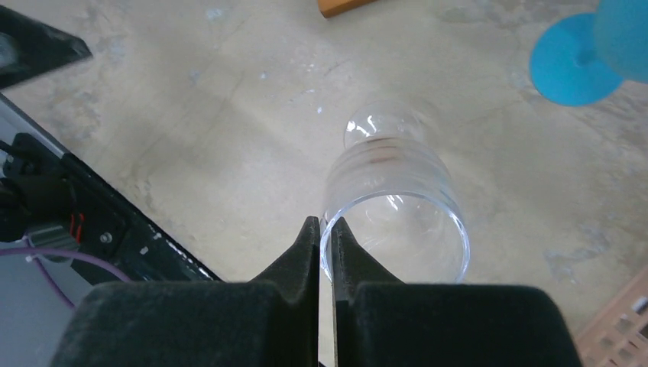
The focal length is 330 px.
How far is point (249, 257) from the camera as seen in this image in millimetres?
382

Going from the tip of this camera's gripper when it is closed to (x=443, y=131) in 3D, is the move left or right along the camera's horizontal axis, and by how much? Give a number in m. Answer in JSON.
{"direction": "right", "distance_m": 0.108}

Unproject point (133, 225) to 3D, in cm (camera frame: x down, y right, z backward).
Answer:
(4.6, -24.7, -41.4)

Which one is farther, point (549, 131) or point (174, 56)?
point (174, 56)

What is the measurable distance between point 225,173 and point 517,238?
30.7 cm

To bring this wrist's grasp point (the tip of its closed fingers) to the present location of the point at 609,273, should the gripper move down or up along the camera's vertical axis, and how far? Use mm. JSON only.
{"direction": "down", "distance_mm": 60}

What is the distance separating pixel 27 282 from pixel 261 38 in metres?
0.483

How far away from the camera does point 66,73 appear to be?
1.348 feet

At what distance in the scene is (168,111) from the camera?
38.1cm

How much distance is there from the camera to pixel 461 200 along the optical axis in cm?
31.5

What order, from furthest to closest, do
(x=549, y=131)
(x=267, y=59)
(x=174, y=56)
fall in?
(x=174, y=56), (x=267, y=59), (x=549, y=131)

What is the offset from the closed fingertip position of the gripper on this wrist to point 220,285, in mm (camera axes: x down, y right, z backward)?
(-5, -10, 115)

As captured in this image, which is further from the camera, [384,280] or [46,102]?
[46,102]

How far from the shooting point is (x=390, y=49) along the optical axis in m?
0.312

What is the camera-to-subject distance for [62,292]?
0.456 m

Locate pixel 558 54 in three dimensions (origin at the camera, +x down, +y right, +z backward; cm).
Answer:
(-11.3, 19.2, -27.6)

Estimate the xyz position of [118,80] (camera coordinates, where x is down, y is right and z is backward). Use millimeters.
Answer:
(-130, -254, -393)

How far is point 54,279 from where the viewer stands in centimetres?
45.6

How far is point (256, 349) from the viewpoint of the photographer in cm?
3.2

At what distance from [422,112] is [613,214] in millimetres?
187

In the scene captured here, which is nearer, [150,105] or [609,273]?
[609,273]

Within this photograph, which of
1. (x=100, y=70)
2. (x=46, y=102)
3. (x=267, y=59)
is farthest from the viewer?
(x=46, y=102)

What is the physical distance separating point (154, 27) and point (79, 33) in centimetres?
10.9

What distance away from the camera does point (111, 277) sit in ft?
1.397

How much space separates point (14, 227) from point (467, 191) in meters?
0.466

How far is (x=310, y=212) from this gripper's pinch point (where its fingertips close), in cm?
20.6

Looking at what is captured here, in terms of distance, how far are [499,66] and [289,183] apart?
228 mm
